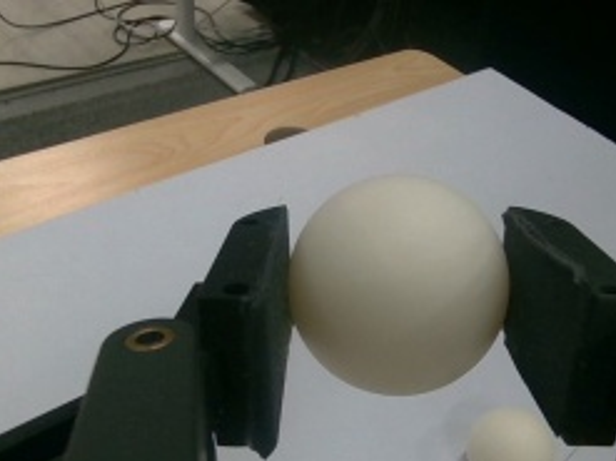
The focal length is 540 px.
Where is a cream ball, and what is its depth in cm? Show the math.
Pixel: (510, 454)
Edge pixels: (467, 451), (554, 451)
Span in the image = 554 − 467 = 87 px
True span ≈ 3.9 cm
Distance from the camera = focal length × true span / span in the image = 540 × 3.9 / 87 = 24.2 cm
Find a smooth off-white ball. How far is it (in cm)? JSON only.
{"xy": [400, 267], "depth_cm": 9.9}
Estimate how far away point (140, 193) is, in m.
0.360
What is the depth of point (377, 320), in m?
0.100
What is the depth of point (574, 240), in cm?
9.9
